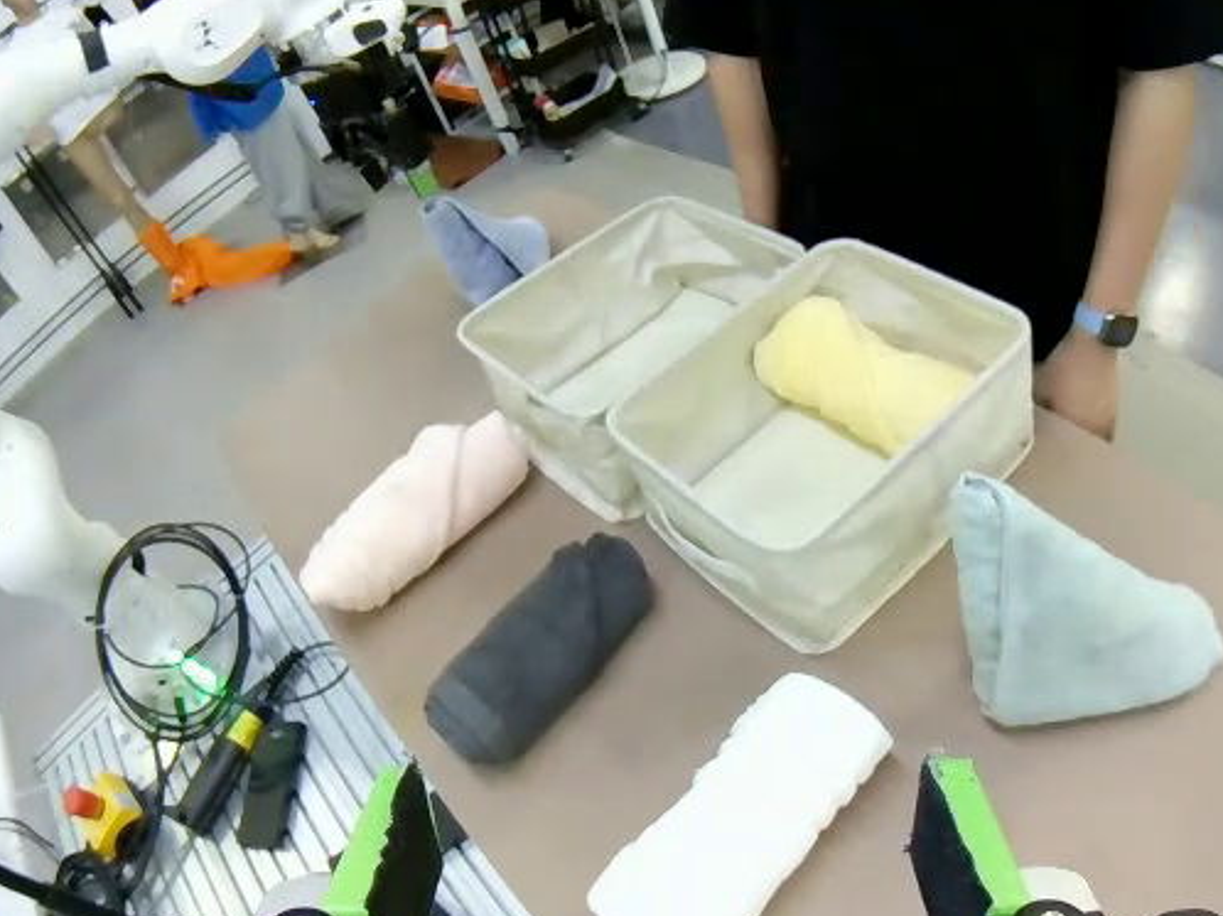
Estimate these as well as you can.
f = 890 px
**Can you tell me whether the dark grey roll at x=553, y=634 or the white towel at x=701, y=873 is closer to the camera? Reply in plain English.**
Depth-wise, of the dark grey roll at x=553, y=634 and the white towel at x=701, y=873, the nearer is the white towel.

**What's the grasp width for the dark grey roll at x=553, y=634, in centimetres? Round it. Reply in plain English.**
The true width of the dark grey roll at x=553, y=634 is 9 centimetres.

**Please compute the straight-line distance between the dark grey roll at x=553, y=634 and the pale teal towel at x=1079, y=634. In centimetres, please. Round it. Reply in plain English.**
The vector from the dark grey roll at x=553, y=634 to the pale teal towel at x=1079, y=634 has a length of 37 centimetres.

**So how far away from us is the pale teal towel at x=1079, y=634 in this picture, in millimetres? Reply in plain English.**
The pale teal towel at x=1079, y=634 sits 514 millimetres from the camera.

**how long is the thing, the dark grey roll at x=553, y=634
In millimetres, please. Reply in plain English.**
The actual length of the dark grey roll at x=553, y=634 is close to 207 millimetres.

